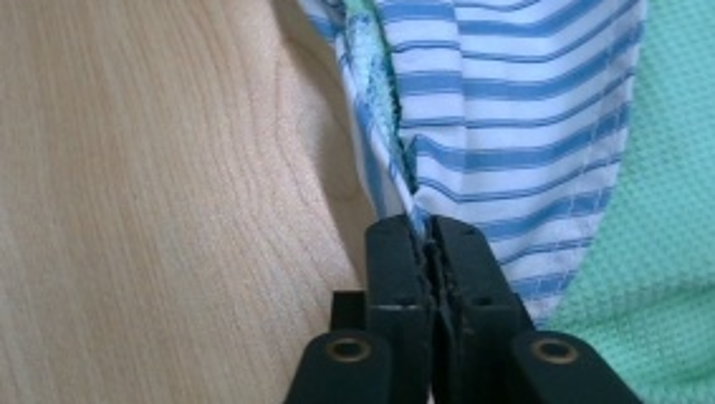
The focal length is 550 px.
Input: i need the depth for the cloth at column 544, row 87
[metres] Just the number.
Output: 0.124
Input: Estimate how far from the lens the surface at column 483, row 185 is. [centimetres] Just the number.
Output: 10.9
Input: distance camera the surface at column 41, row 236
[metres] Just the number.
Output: 0.118
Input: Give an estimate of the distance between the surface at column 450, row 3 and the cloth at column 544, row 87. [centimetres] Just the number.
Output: 3.1
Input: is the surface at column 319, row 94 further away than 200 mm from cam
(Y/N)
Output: N
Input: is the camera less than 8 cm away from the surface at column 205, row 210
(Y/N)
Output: N
